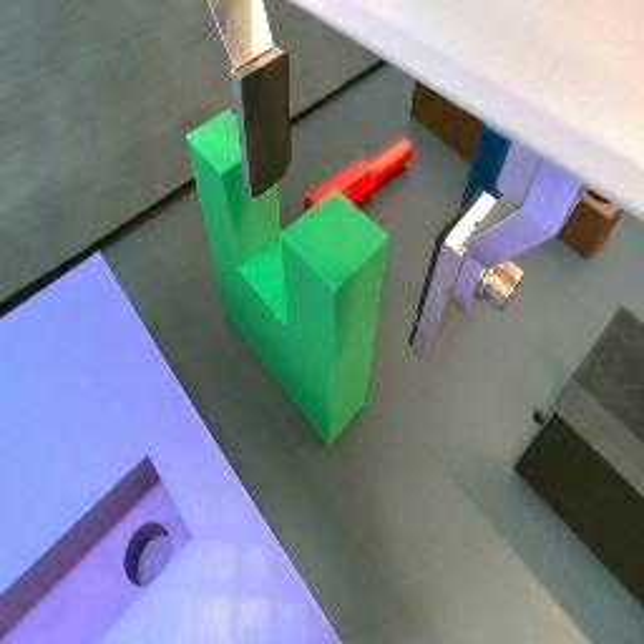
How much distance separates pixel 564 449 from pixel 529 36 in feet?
0.531

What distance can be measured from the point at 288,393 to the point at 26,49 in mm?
243

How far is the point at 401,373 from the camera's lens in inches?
9.48

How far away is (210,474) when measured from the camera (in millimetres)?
157

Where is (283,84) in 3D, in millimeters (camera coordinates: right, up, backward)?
(-13, 72, -157)

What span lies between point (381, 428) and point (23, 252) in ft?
0.825

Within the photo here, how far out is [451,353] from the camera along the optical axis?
0.247 m

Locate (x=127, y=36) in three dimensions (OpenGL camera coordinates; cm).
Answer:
(-13.8, 16.0, -28.8)

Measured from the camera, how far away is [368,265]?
15.1 cm

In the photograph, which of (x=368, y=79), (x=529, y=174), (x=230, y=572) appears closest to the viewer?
(x=529, y=174)

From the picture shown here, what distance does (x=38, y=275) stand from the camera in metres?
0.269

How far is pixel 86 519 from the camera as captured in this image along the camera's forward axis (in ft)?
0.498

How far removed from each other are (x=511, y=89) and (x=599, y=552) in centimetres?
19.6

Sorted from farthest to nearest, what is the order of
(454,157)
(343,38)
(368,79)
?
(368,79)
(343,38)
(454,157)

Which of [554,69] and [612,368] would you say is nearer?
[554,69]

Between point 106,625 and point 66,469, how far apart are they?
0.158 feet

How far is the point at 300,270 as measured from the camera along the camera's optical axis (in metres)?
0.153

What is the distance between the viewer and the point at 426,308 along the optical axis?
12.5 centimetres

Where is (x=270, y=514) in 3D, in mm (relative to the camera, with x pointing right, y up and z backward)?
(-23, -73, -202)

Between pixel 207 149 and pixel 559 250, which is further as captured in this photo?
pixel 559 250

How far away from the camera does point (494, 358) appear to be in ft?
0.804

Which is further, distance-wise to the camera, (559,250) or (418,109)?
(418,109)
